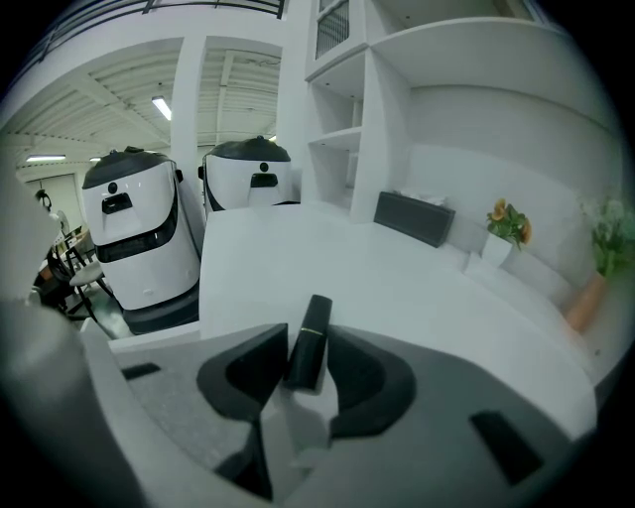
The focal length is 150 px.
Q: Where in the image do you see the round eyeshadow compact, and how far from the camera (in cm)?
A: I don't see any round eyeshadow compact in this image.
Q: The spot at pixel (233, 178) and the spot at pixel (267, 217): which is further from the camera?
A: the spot at pixel (233, 178)
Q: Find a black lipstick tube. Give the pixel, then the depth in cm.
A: (315, 319), 12 cm
